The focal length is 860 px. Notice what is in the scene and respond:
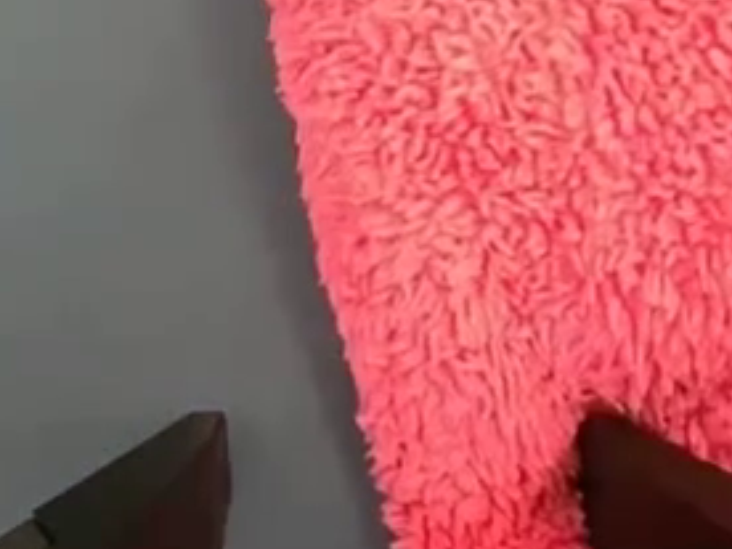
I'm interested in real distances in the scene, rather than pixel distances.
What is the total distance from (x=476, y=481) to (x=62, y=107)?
2.78 inches

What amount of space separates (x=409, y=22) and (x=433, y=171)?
19mm

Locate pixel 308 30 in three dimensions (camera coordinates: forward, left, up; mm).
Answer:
(106, 7, 30)

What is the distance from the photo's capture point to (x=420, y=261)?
104mm

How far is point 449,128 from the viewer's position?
10.6cm

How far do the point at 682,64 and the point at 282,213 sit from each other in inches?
2.12

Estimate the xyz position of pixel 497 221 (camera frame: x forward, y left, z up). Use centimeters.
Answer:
(10.6, -1.6, 0.6)

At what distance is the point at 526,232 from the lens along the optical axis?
0.106 metres

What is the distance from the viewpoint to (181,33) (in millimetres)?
116

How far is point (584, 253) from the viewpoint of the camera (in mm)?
107

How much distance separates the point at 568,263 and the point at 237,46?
0.174 feet

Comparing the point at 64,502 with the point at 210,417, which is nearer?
the point at 64,502

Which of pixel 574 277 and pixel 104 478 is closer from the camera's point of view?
pixel 104 478

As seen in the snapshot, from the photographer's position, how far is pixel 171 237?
0.110 meters

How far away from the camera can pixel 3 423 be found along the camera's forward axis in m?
0.100

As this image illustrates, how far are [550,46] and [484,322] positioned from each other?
0.035 m

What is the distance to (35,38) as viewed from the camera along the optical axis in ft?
0.366

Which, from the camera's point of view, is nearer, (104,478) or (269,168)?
(104,478)

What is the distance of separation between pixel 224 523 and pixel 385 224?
0.041 m

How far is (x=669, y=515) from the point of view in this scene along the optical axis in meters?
0.082

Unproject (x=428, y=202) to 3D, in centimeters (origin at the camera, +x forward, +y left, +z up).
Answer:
(10.5, -0.7, 0.9)
